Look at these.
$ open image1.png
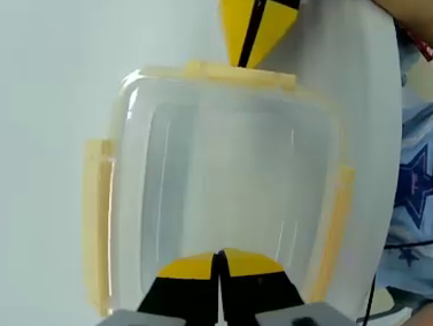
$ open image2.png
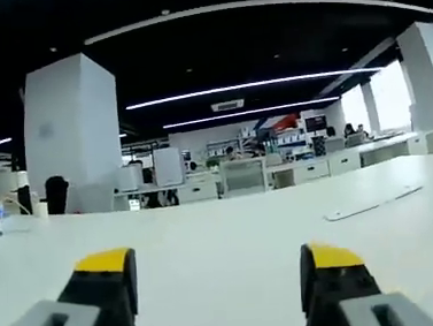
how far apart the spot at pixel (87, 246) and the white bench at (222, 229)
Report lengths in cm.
About 35.3 centimeters.
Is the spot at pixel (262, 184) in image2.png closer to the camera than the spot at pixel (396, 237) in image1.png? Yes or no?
No.
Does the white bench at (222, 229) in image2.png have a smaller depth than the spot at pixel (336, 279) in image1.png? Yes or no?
No.
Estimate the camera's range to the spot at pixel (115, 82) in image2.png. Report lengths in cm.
About 356.1 centimeters.
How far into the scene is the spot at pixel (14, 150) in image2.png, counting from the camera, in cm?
About 268.2 centimeters.
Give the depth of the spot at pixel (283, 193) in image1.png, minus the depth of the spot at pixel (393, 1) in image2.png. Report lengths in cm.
-194.7 centimeters.
